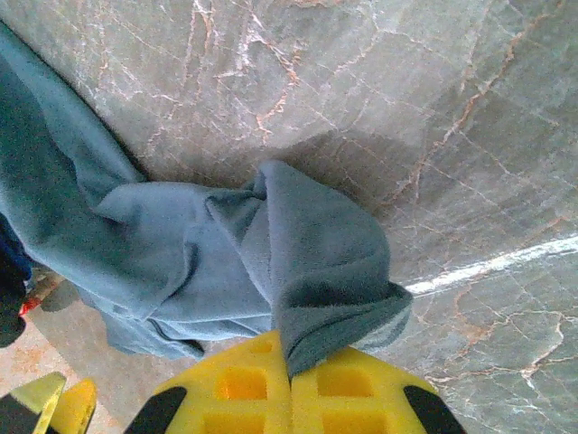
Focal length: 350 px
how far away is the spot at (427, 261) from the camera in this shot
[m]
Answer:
It's 0.156 metres away.
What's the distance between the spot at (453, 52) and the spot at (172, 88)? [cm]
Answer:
Straight line: 14.0 centimetres.
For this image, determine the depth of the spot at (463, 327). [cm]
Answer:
Maybe 16.3 centimetres.
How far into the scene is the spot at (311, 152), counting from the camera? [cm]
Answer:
I'd say 16.2 centimetres.
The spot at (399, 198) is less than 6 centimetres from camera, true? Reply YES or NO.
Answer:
NO.
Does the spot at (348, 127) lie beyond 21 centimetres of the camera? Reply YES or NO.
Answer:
NO.
